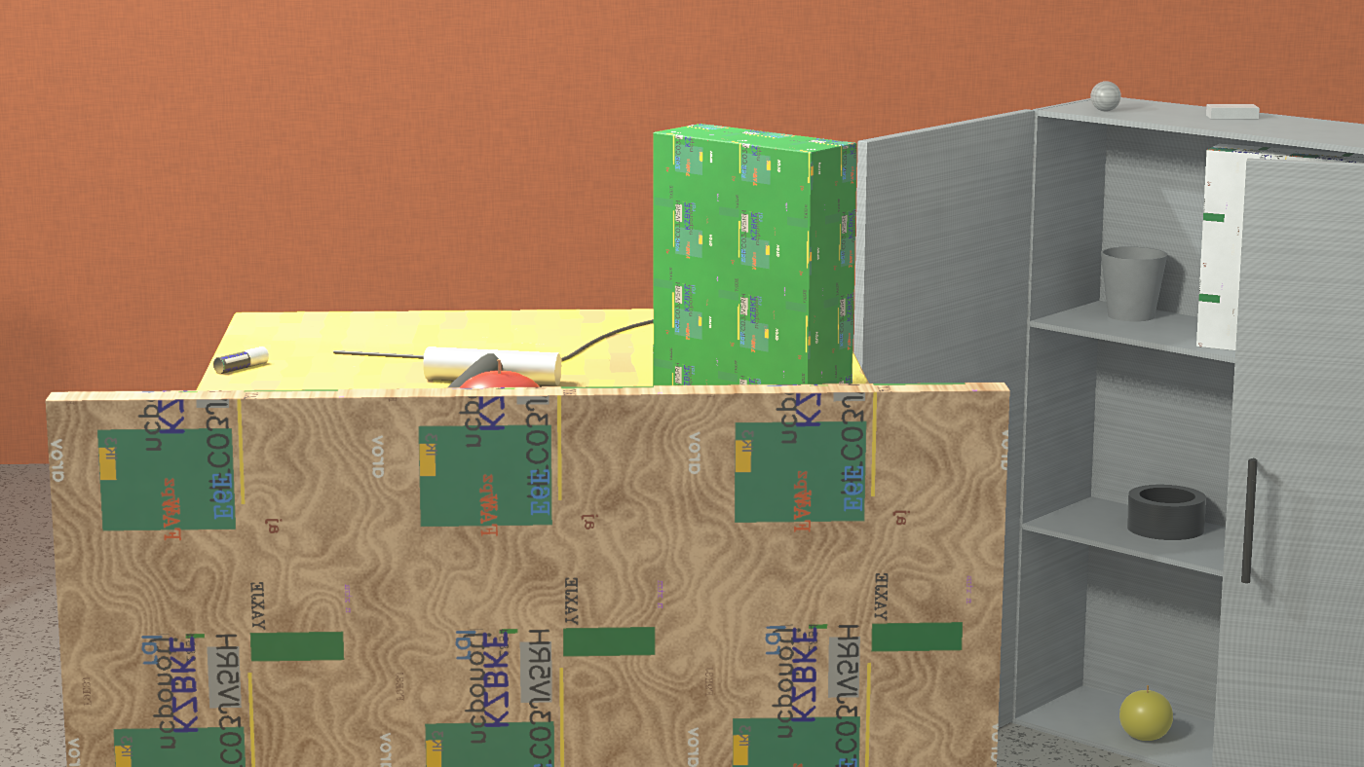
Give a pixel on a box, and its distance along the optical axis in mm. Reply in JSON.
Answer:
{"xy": [752, 257], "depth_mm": 2039}

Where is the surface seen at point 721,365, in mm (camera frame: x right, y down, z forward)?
(31, -14, 2080)

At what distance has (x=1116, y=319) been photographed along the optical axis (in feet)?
11.70

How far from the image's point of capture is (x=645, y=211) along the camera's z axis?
16.176 feet

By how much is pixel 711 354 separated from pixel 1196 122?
4.870 feet

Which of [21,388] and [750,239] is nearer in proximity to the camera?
[750,239]

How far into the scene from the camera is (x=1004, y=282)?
11.483 ft

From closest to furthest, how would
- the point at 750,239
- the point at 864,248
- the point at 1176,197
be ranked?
the point at 750,239 → the point at 864,248 → the point at 1176,197

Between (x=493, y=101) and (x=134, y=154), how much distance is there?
668 mm

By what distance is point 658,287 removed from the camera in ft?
6.91

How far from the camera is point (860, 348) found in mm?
3285

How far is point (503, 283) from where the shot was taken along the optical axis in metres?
4.95

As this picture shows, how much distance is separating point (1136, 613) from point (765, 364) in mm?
1819

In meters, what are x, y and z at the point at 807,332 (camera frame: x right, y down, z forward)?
(0.096, -0.039, 2.019)

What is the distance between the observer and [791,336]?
202.9 cm

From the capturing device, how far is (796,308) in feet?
6.63

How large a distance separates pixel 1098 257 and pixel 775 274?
1.71 meters

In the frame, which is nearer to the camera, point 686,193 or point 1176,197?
point 686,193
